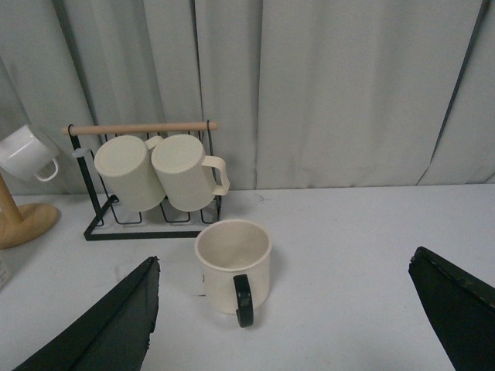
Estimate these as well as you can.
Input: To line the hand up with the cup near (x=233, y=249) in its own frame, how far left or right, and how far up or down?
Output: Left by 29 millimeters; down by 220 millimeters
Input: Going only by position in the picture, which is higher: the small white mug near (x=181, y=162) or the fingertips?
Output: The small white mug near (x=181, y=162)
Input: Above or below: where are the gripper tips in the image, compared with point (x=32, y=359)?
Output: Above
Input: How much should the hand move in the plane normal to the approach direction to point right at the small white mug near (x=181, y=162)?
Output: Left by 101 millimeters; down by 112 millimeters
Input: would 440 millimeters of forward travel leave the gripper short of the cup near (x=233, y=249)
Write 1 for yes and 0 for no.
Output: 0
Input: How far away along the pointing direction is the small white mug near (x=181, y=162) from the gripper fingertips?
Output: 310 millimeters
